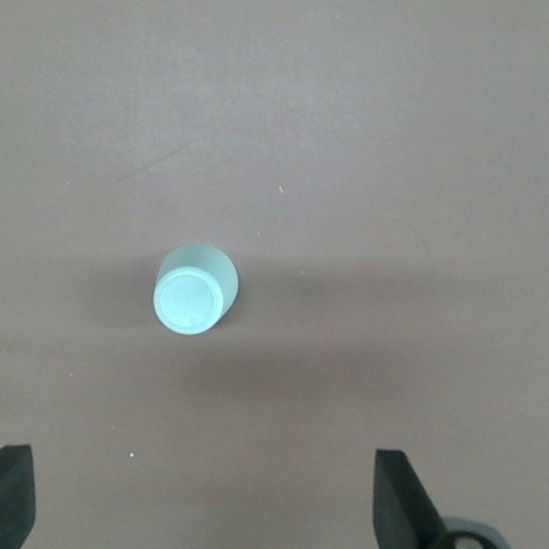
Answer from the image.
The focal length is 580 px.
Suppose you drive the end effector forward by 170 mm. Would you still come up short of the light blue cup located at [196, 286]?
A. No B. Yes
B
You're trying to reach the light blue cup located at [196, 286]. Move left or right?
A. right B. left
B
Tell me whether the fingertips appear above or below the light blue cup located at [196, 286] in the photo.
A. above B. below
B
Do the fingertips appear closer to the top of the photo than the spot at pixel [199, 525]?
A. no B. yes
B
